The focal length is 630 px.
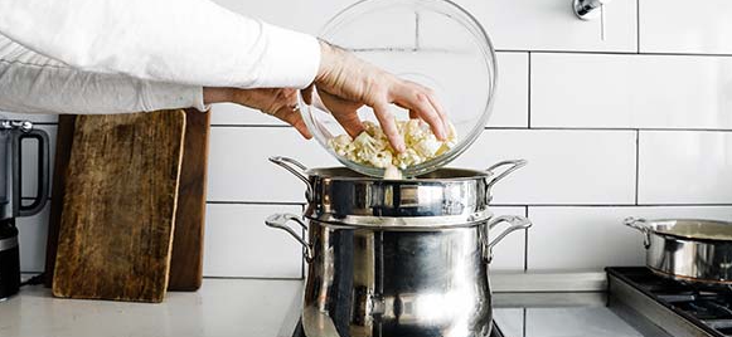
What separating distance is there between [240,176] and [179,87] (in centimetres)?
36

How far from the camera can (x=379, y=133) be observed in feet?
2.28

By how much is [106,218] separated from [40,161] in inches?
5.7

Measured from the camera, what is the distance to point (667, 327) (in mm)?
836

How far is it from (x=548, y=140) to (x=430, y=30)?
330 mm

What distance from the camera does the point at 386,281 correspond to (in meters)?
0.65

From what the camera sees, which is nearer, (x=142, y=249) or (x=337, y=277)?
(x=337, y=277)

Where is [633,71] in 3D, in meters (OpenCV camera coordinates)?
(0.46, -0.17, 1.07)

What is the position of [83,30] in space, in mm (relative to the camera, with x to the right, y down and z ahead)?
(-201, -98, 455)

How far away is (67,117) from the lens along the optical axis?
104 cm

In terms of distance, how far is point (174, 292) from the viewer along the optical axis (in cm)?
101

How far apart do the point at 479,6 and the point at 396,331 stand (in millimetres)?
617

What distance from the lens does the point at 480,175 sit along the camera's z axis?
700mm

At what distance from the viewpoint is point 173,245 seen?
1023 millimetres

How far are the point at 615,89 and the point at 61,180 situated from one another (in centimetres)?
94

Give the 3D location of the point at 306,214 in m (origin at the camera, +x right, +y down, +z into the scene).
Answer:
(-0.07, 0.05, 0.71)

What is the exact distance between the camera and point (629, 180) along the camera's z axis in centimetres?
107

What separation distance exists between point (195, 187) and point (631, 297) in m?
0.70

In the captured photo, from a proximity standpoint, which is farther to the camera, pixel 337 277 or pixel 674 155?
pixel 674 155

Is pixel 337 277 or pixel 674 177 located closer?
pixel 337 277

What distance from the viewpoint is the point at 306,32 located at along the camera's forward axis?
1.06 meters
